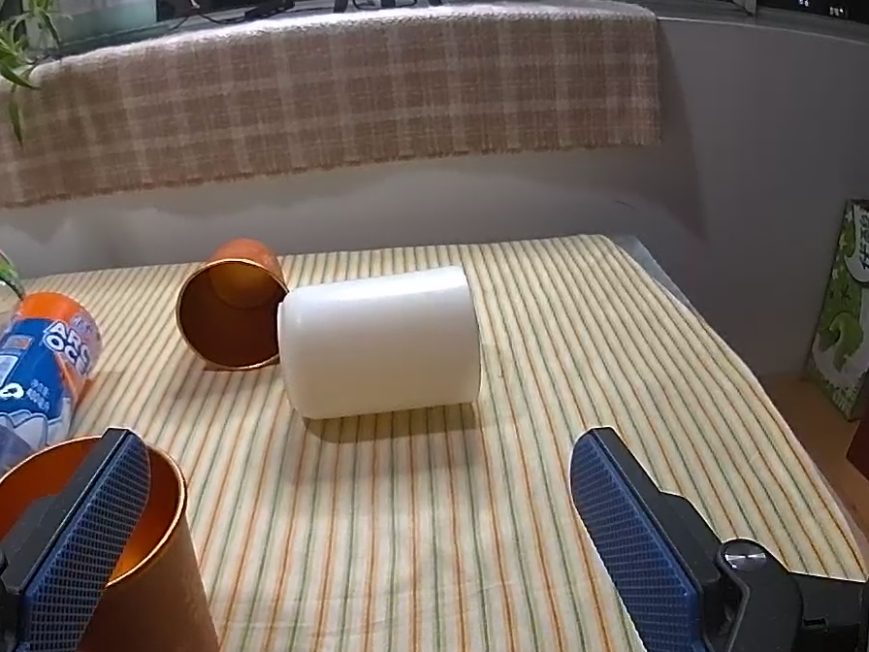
Prompt: Compared to the white cup located at (396,342), is the orange paper cup located at (147,644) more to the left or to the right in this photo? Return JSON.
Response: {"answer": "left"}

Prompt: camera-relative depth of the orange paper cup located at (147,644) versus the white cup located at (396,342): farther or closer? Return JSON.
Response: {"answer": "closer"}

Prompt: Is the width of the white cup located at (396,342) under 1 inch? Return JSON.
Response: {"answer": false}

Prompt: vertically in the picture, does the orange paper cup located at (147,644) go down or up to reach the white cup located at (396,342)? Return JSON.
Response: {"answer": "up"}

